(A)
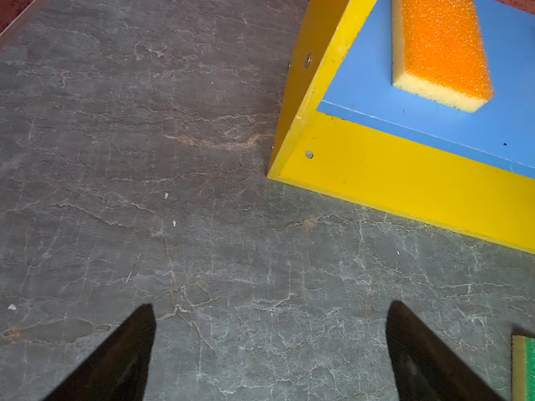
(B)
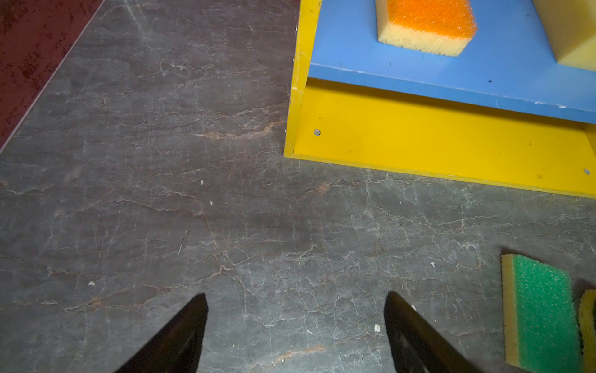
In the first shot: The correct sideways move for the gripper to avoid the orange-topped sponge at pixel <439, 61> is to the left.
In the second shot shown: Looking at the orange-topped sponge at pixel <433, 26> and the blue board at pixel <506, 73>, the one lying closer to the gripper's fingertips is the orange-topped sponge.
